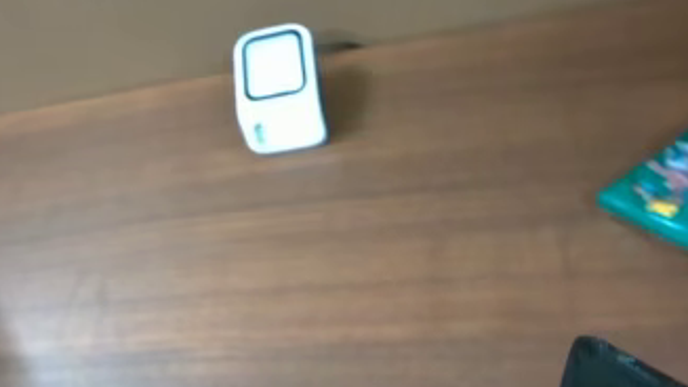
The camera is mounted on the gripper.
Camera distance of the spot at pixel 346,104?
31 inches
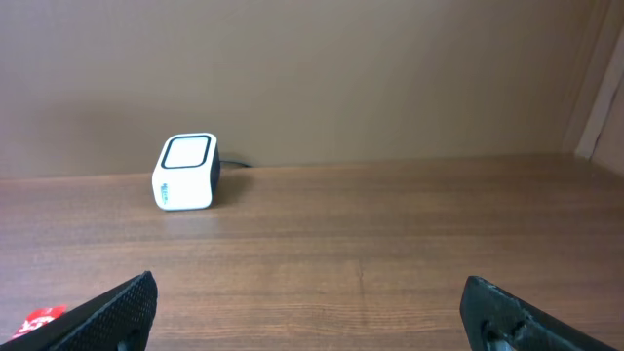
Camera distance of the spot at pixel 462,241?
16 inches
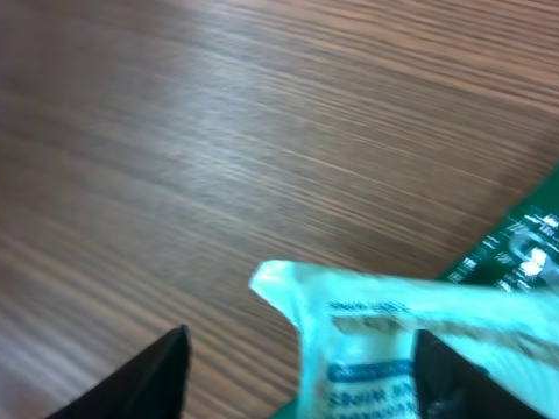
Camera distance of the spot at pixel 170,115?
7 inches
